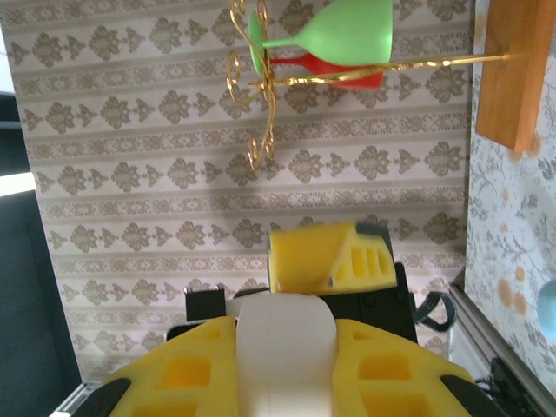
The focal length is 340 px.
Q: Tell which is farther away: pixel x=372, y=28 or pixel x=10, y=112.
A: Pixel x=10, y=112
Q: how far away is pixel x=452, y=171 from the camera in this shot
Roughly is fine.
A: 666 mm
Q: Say the depth of pixel x=506, y=351. Roughly is fine.
A: 478 mm
Q: In this picture, how far from the camera is pixel x=14, y=43? Roughly is fine.
A: 751 mm
Q: How far into the scene is pixel x=460, y=332, counting from the camera? Roughly is fine.
A: 653 mm
Q: i need the depth for pixel x=227, y=47
Roughly is fine.
A: 679 mm
